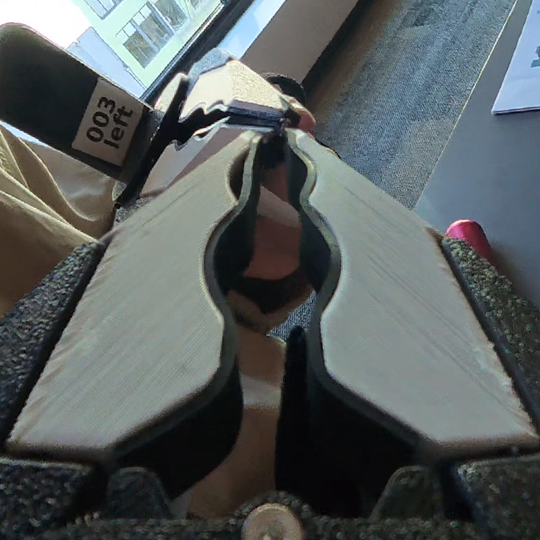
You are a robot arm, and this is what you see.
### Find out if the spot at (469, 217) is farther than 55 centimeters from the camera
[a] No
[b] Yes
[a]

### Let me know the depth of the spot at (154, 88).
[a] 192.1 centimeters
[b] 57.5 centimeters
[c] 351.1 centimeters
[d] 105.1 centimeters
[a]

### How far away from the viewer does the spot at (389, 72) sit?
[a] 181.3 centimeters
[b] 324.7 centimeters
[a]

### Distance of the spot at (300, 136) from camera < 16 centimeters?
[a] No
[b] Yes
[b]

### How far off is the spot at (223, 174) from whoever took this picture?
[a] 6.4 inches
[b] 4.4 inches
[b]

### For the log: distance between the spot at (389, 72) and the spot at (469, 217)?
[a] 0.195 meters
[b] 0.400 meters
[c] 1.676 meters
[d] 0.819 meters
[c]

